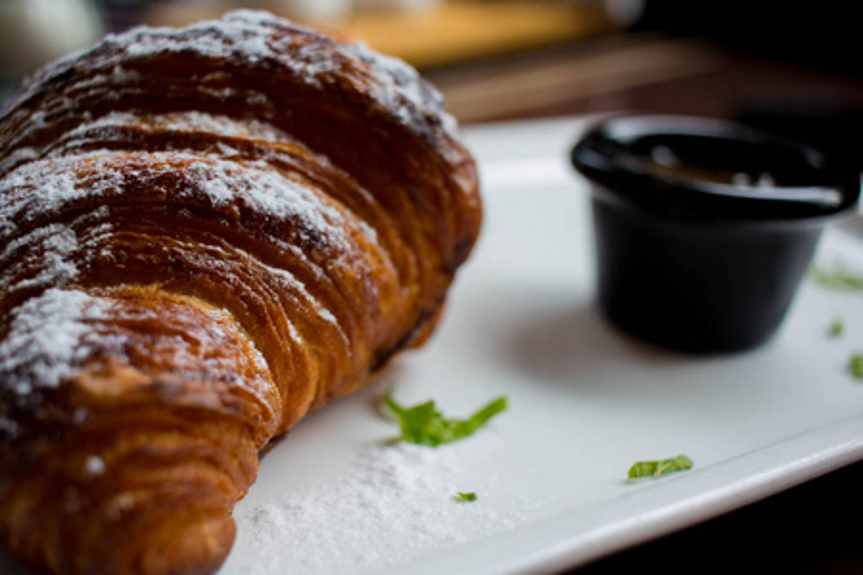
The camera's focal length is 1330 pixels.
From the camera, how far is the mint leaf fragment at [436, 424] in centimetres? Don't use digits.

twenty-four centimetres

